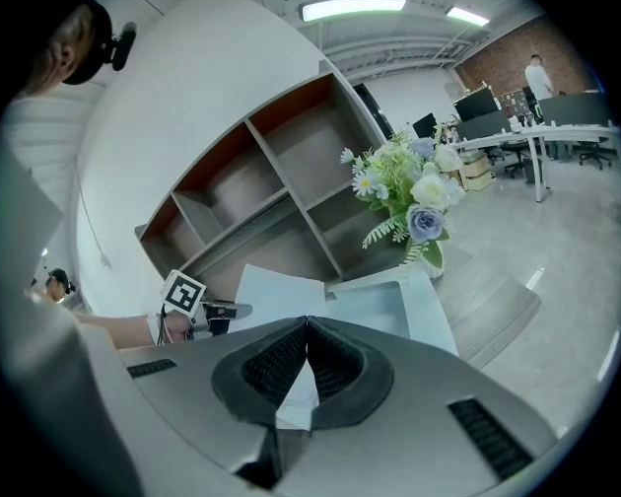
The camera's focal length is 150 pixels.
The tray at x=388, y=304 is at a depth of 29 cm.
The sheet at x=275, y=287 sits 36 cm from the camera.
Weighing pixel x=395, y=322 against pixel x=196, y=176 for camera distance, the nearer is pixel x=395, y=322.
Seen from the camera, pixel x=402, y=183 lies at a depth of 16 cm.
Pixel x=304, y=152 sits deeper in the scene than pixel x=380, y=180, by 24 cm.
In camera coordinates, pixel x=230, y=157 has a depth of 40 cm.
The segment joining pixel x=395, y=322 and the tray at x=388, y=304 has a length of 5 cm.
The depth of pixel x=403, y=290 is 25 cm.
